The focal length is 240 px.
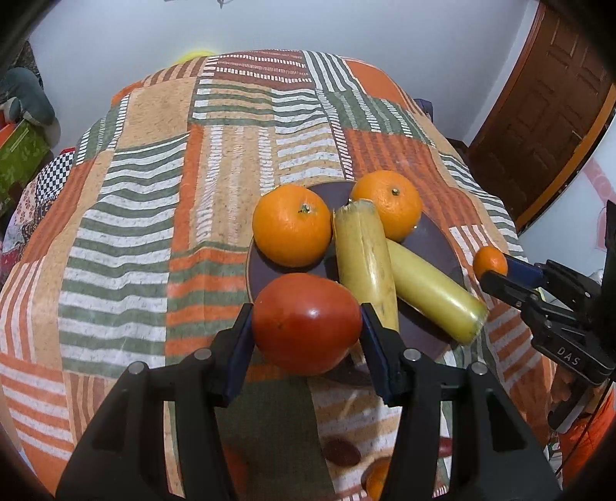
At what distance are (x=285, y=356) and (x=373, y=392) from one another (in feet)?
0.321

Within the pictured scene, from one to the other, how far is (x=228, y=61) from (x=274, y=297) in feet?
1.418

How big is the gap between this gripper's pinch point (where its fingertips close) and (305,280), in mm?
32

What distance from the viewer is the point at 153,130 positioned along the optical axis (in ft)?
0.814

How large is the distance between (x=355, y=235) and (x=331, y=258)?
0.053 m

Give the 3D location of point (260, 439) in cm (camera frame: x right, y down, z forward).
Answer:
(-3.3, 12.9, 12.0)

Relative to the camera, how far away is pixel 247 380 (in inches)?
5.59

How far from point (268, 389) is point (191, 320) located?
0.074 m

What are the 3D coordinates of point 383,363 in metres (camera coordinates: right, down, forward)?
(0.026, 0.041, 0.074)

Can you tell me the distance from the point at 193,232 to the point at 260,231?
0.244 ft

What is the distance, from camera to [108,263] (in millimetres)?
166

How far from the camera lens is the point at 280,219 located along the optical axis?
0.160m

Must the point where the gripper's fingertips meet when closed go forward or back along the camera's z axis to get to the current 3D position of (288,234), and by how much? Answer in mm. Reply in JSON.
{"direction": "forward", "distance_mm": 31}

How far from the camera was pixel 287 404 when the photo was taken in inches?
5.33

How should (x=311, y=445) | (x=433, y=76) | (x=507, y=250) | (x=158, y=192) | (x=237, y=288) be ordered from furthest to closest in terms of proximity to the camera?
(x=433, y=76), (x=507, y=250), (x=158, y=192), (x=237, y=288), (x=311, y=445)

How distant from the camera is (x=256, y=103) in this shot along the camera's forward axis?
11.77 inches

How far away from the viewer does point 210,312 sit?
158mm

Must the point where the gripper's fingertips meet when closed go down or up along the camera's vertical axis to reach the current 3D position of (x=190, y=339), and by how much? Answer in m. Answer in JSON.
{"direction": "down", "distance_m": 0.031}

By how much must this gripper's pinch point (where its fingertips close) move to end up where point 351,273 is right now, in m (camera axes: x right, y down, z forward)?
(0.028, -0.019, 0.019)

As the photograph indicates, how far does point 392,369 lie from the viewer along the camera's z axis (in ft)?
0.231

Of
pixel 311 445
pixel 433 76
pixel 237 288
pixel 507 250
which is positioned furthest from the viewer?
pixel 433 76

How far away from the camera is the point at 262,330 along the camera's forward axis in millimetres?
98

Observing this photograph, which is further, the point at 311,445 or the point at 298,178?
the point at 298,178

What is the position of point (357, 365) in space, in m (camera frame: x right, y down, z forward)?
(0.033, 0.080, 0.146)

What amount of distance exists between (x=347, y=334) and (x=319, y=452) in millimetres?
105

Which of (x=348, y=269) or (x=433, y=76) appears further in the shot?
(x=433, y=76)

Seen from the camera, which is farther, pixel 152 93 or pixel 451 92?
pixel 451 92
